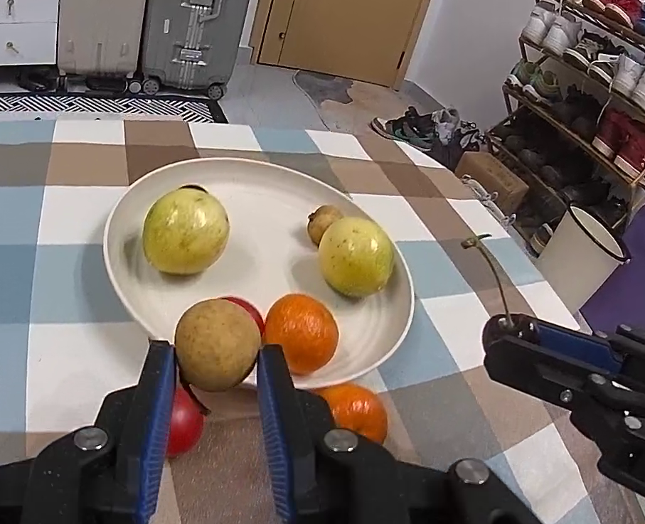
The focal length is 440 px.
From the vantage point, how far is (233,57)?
4.702 ft

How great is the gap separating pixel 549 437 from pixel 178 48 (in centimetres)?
149.7

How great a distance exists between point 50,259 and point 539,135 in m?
1.73

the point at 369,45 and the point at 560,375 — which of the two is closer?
the point at 560,375

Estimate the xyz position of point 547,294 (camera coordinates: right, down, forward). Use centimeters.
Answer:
(23.2, 3.4, 40.1)

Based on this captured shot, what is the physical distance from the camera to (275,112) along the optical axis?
159.5 centimetres

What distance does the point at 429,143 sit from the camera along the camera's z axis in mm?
1708

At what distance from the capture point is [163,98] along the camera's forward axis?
55.38 inches

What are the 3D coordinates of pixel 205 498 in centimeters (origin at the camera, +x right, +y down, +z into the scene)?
(-4.6, 10.6, 16.9)

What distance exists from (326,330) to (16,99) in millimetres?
1461

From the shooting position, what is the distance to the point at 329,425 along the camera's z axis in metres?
0.09

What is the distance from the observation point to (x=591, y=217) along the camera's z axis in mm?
1177

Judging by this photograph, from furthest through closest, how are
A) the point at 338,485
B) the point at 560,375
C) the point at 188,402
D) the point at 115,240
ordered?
the point at 115,240 > the point at 188,402 > the point at 560,375 > the point at 338,485

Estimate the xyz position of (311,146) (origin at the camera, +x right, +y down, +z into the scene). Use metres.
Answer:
(-0.009, -0.119, 0.443)

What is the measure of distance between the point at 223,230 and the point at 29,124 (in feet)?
0.80

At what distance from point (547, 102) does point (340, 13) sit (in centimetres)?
114.3

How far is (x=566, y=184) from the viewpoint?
54.07 inches

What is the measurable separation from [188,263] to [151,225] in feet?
0.10

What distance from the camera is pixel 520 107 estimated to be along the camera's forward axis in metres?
1.68

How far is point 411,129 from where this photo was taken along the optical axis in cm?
169.5

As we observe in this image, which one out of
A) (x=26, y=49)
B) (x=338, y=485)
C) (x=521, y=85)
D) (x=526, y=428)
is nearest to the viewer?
(x=338, y=485)

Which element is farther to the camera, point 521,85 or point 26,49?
point 521,85
